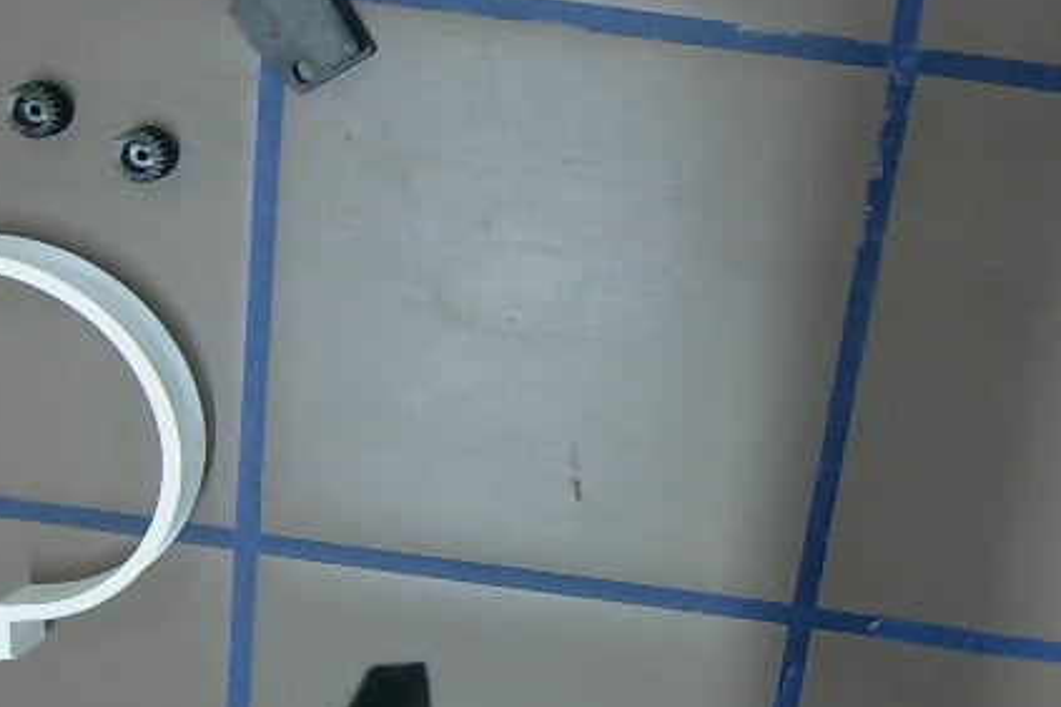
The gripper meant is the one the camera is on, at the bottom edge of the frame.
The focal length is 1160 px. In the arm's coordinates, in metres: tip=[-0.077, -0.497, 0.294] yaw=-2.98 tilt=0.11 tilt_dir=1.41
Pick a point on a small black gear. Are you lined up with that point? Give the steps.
Small black gear: pixel (38, 104)
Going straight down, the gripper lands at: (751, 246)
Error right in the picture ~ -0.274 m
Error up in the picture ~ 0.061 m
Picture right, in the arm's axes = (cos(yaw), sin(yaw)) = (cos(-2.98), sin(-2.98)) = (-0.987, -0.161)
Picture up, in the arm's axes = (-sin(yaw), cos(yaw)) = (0.161, -0.987)
Move = error right * picture right + error up * picture up = -0.274 * (-0.987, -0.161) + 0.061 * (0.161, -0.987) = (0.280, -0.016) m
Target = tip + move = (-0.077, -0.497) + (0.280, -0.016) = (0.203, -0.513) m
Distance to move = sqrt(0.280**2 + (-0.016)**2) = 0.280 m
Lined up (within 0.02 m)? 0.280 >= 0.02, so no
